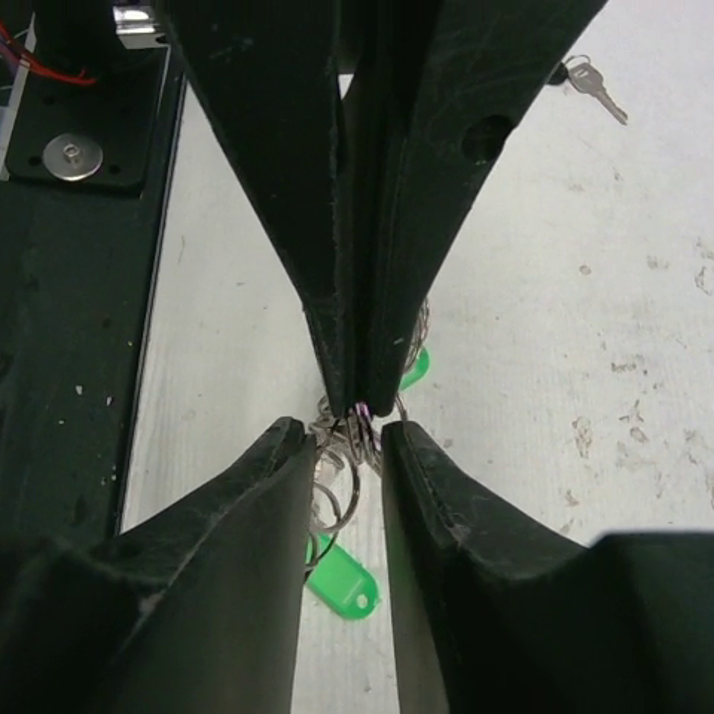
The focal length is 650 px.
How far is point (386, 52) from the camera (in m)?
0.09
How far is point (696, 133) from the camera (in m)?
0.43
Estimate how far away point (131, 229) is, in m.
0.34
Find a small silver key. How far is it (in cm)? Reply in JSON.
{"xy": [583, 75], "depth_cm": 43.5}
